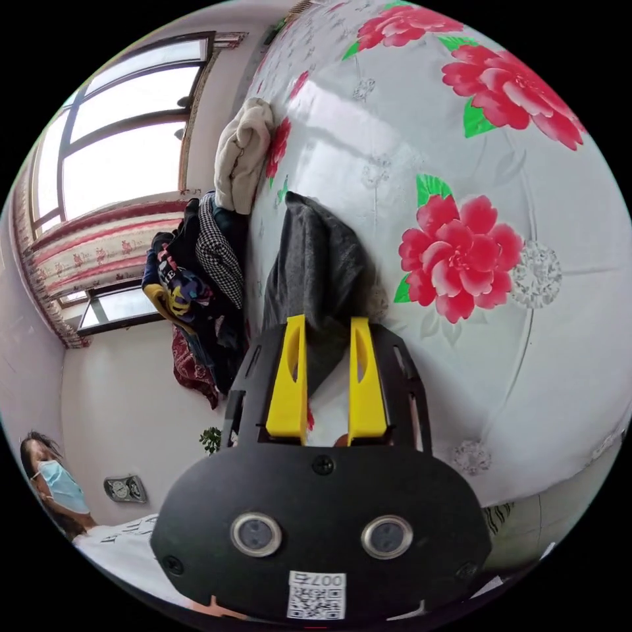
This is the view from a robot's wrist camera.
<question>Please report the distance between the lens and the spot at pixel column 443, row 414. [inches] A rough figure will do.</question>
<answer>About 5 in</answer>
<question>Please report the distance between the lens and the spot at pixel column 178, row 334. [inches] A rough figure will do.</question>
<answer>About 71 in</answer>
<question>Please report the distance between the lens and the spot at pixel column 194, row 250. [inches] A rough figure will do.</question>
<answer>About 20 in</answer>
<question>Please report the distance between the lens and the spot at pixel column 460, row 297. [inches] A rough figure will do.</question>
<answer>About 4 in</answer>
<question>Please report the distance between the lens and the spot at pixel column 334, row 457. [inches] A rough figure will do.</question>
<answer>About 2 in</answer>
